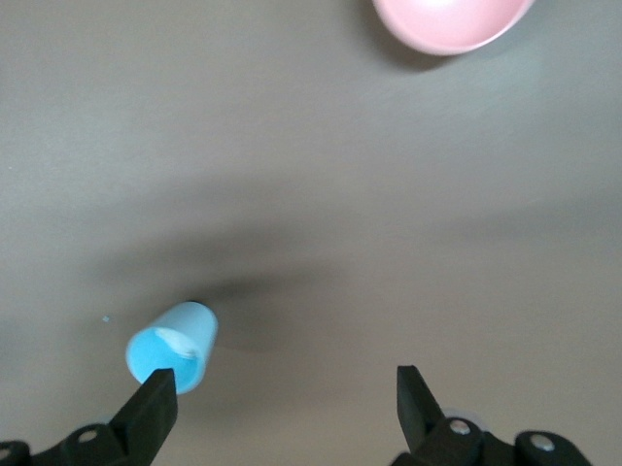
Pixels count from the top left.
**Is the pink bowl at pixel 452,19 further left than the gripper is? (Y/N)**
N.

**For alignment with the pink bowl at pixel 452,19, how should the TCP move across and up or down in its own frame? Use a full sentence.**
To line the gripper up with the pink bowl at pixel 452,19 in its own frame, it should move 5.5 inches to the right and 9.1 inches up.

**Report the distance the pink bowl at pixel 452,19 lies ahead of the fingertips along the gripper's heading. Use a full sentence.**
Moving straight along its axis, the tool tip reaches the level of the pink bowl at pixel 452,19 after 7.9 inches.

